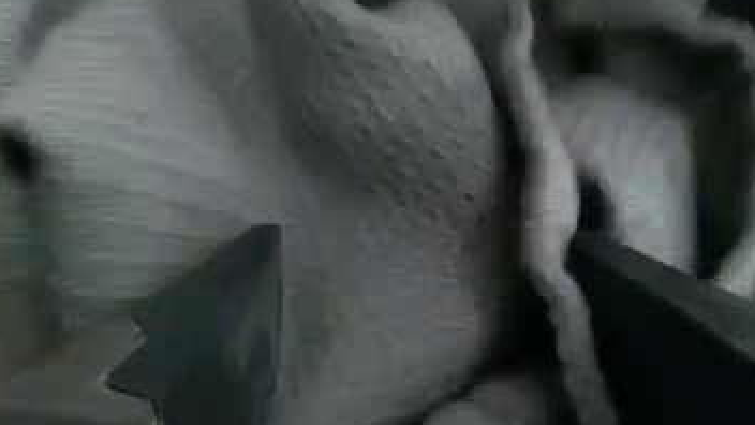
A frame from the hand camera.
**Question:** Is the gripper pointing at the grey towel at <249, 155> tightly enough, meaning within 5 centimetres? Format: JSON
**Answer:** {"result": true}

